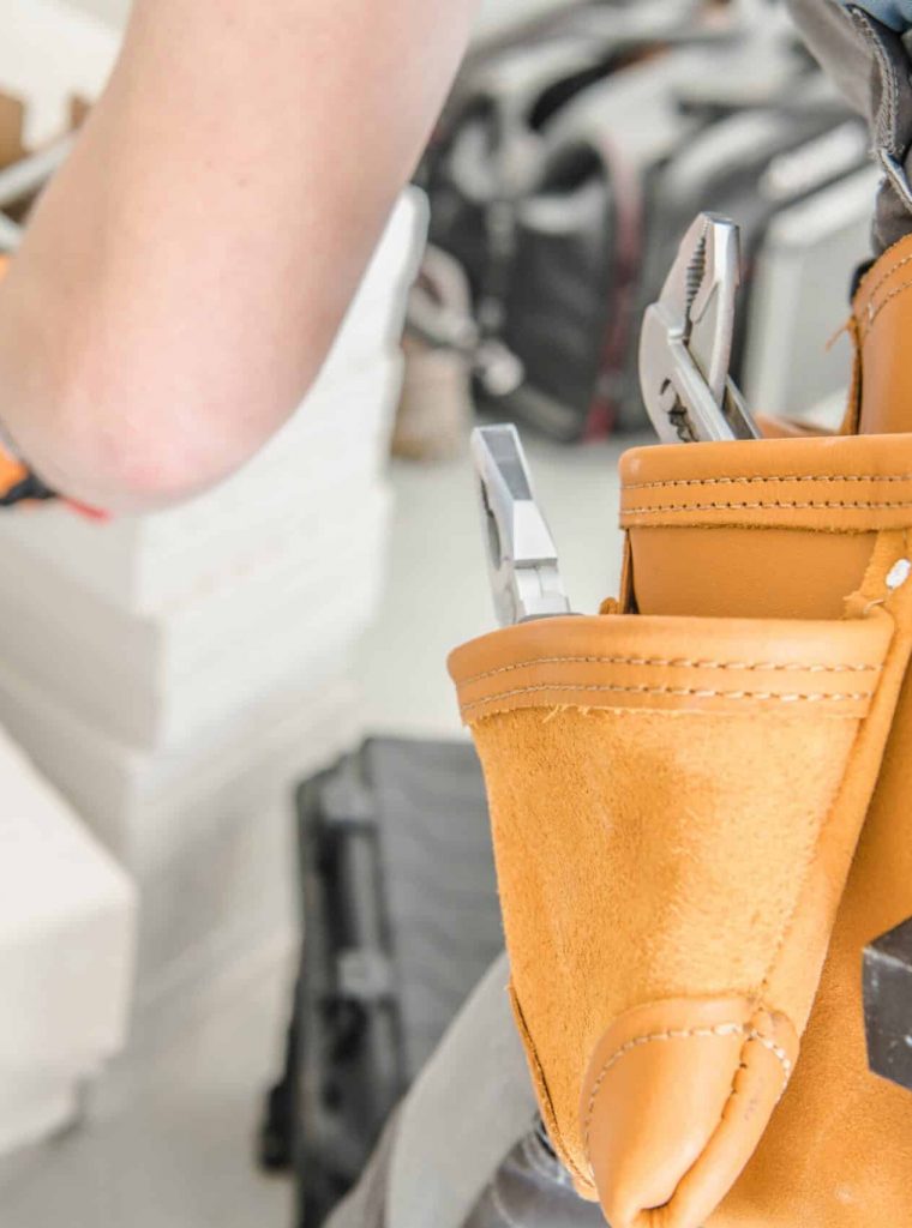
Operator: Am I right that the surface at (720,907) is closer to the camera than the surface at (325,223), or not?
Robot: Yes.
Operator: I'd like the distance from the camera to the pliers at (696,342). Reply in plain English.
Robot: The pliers at (696,342) sits 33.9 inches from the camera.
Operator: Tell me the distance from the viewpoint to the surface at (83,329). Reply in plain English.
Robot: The range from the camera to the surface at (83,329) is 37.1 inches.
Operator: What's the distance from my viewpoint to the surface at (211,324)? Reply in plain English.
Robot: The surface at (211,324) is at a depth of 36.5 inches.
